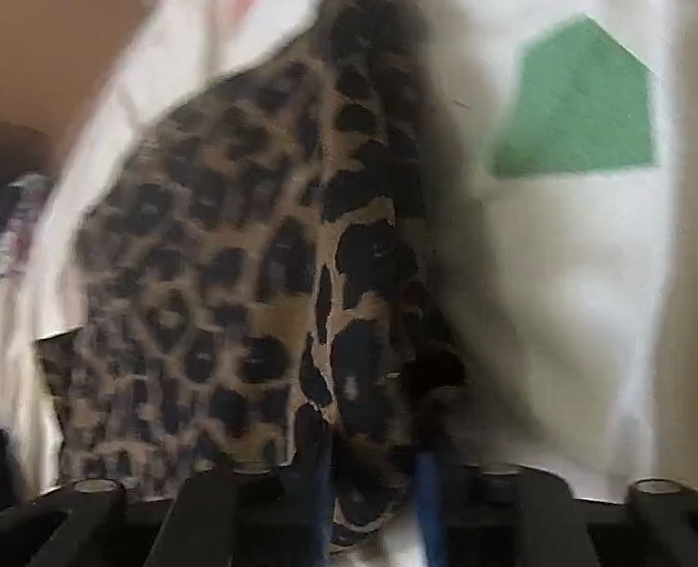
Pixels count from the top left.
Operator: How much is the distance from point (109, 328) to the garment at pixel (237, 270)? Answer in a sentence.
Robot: The estimated distance from the garment at pixel (237, 270) to point (109, 328) is 100 mm.
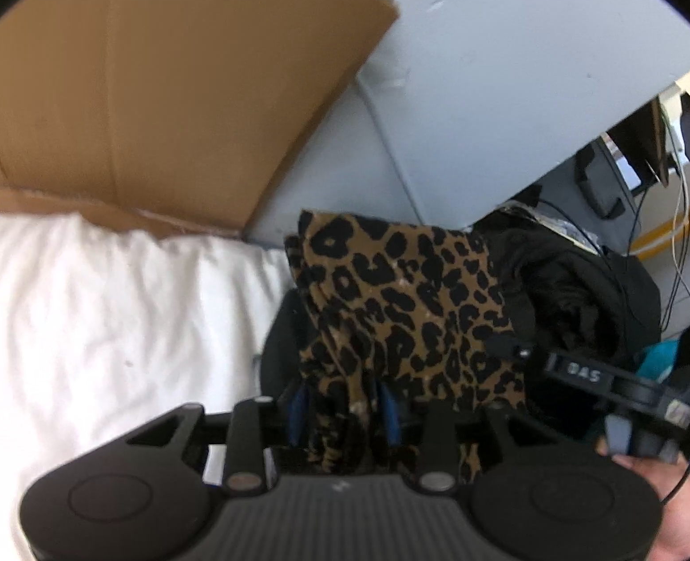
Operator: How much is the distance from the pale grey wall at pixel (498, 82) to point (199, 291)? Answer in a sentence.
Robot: The estimated distance from point (199, 291) to the pale grey wall at pixel (498, 82) is 245 mm.
